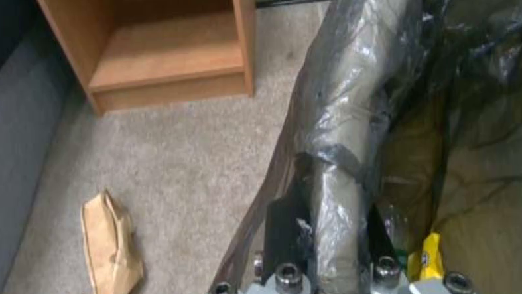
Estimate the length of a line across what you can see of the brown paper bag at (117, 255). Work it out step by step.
Physical span ≈ 8.2 cm
Endpoints: (87, 263), (135, 252)
Span in the image = √((135 − 87)² + (263 − 252)²) = 49 px
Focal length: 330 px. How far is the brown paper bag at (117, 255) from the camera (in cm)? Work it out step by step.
Distance = focal length × physical span / span in the image = 330 × 8.2 / 49 = 55.2 cm
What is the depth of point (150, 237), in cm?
61.7
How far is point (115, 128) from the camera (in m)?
0.777
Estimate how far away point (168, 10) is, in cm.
88.3
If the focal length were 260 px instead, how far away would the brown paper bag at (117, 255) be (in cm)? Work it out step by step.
Distance = focal length × physical span / span in the image = 260 × 8.2 / 49 = 43.5 cm
